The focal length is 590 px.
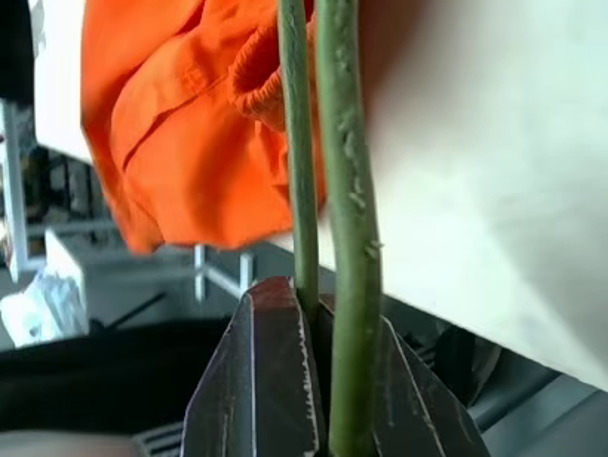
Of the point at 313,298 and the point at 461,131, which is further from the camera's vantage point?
the point at 461,131

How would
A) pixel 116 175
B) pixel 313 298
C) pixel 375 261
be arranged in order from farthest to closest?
pixel 116 175 → pixel 313 298 → pixel 375 261

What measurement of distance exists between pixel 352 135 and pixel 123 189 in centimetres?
27.4

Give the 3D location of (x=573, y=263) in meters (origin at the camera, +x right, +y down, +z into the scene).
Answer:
(0.055, 0.007, 0.124)

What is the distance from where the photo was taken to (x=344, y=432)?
0.059 m

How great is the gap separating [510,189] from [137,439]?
0.892 ft

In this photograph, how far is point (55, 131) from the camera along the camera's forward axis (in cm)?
60.0

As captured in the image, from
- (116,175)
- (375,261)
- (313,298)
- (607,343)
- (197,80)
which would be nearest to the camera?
(375,261)

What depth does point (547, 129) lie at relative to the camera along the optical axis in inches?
4.94

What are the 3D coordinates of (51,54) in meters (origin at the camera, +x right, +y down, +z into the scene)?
(-0.246, -0.170, 0.565)

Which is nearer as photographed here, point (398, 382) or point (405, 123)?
point (398, 382)

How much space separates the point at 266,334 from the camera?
2.86 inches

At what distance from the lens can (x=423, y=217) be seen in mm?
159

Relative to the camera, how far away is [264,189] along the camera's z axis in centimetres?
21.2

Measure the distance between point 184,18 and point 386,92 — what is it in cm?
10.5

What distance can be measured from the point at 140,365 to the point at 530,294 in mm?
778

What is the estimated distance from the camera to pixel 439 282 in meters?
0.158

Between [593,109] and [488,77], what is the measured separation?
1.05 inches

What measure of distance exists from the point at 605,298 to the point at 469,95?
5.5 centimetres

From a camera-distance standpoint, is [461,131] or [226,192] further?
[226,192]

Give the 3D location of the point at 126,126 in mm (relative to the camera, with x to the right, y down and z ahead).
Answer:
(-79, -46, 261)

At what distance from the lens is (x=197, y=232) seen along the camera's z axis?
23.6 centimetres

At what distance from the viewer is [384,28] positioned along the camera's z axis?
16.3 centimetres
